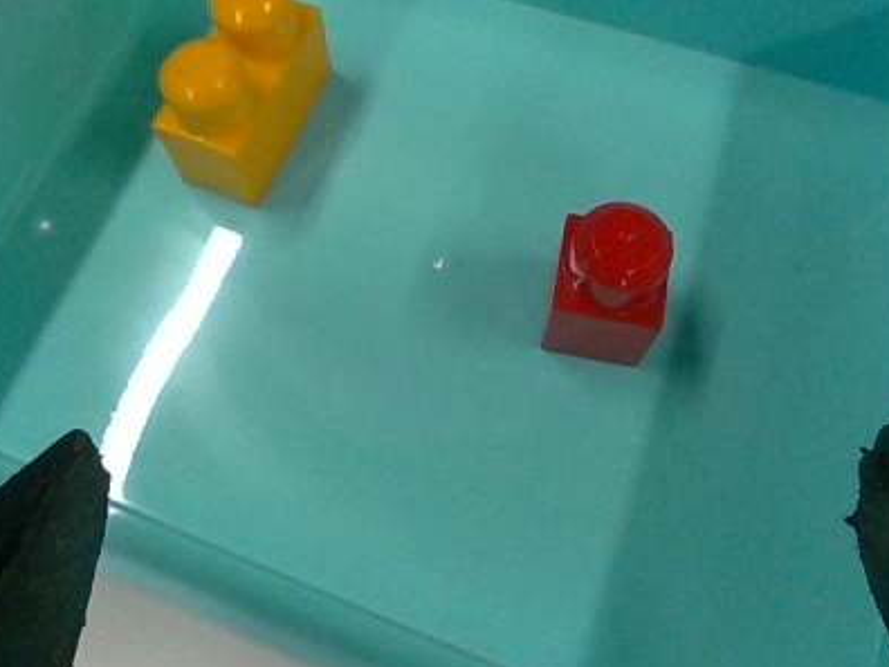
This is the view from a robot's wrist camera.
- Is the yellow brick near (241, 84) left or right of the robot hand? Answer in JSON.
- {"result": "left"}
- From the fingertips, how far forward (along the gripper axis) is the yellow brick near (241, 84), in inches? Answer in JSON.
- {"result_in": 6.9}
